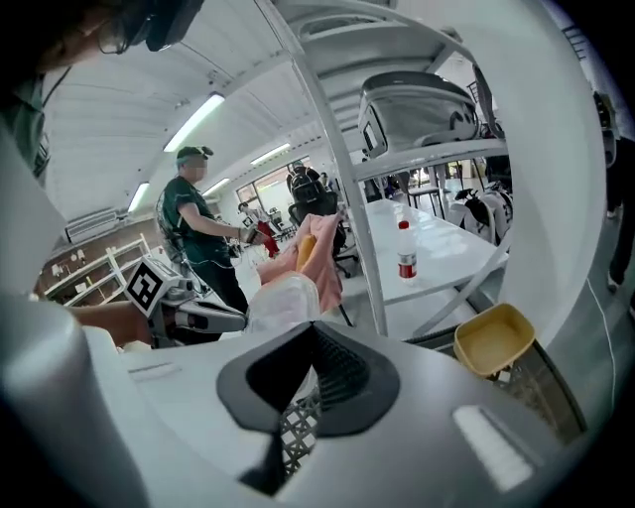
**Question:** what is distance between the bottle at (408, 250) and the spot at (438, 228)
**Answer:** ~51.7 centimeters

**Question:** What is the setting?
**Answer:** It is a large indoor workspace with white shelves, tables and ceiling lights.

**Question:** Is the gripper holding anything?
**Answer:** It's not clear that the gripper is holding anything.

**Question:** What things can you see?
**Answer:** A bottle, a yellow tray, pink cloth, shelves, a table, chairs and people.

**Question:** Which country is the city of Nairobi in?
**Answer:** Nairobi is in Kenya.

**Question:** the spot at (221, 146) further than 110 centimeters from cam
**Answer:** yes

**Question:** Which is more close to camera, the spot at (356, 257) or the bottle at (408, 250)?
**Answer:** Should be the bottle at (408, 250).

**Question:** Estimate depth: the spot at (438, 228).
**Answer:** The spot at (438, 228) sits about 70.6 centimeters away.

